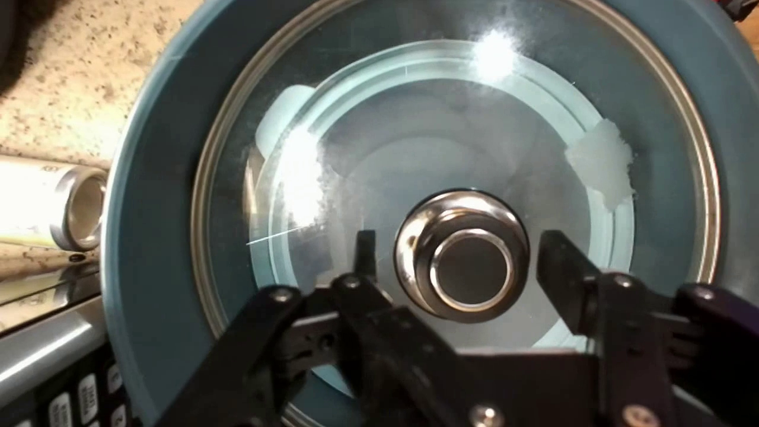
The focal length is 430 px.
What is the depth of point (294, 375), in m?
0.115
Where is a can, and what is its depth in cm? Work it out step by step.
Location: (38, 205)
Edges: (43, 247), (54, 162)
Size in pixels = √((54 − 43)² + (247 − 162)²) = 86 px
Actual size ≈ 5.1 cm
Distance from the camera = focal length × actual size / size in pixels = 430 × 5.1 / 86 = 25.5 cm
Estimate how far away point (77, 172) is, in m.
0.265
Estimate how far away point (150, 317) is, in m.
0.185
